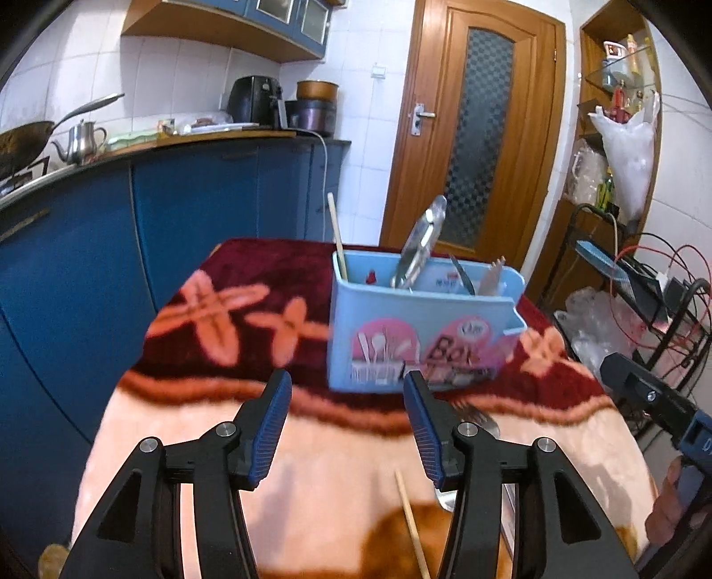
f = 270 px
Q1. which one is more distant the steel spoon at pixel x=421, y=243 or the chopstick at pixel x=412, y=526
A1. Checking the steel spoon at pixel x=421, y=243 against the chopstick at pixel x=412, y=526, the farther from the camera turns out to be the steel spoon.

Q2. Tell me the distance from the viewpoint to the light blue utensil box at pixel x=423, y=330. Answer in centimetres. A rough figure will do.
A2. In camera coordinates, the light blue utensil box at pixel x=423, y=330 has a depth of 20 centimetres.

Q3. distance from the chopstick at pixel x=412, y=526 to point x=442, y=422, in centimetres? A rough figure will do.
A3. Measured point to point, the chopstick at pixel x=412, y=526 and point x=442, y=422 are 12 centimetres apart.

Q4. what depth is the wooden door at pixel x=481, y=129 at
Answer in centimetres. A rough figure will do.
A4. The wooden door at pixel x=481, y=129 is at a depth of 106 centimetres.

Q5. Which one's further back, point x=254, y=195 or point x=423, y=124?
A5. Depth comparison of point x=254, y=195 and point x=423, y=124: the farther is point x=423, y=124.

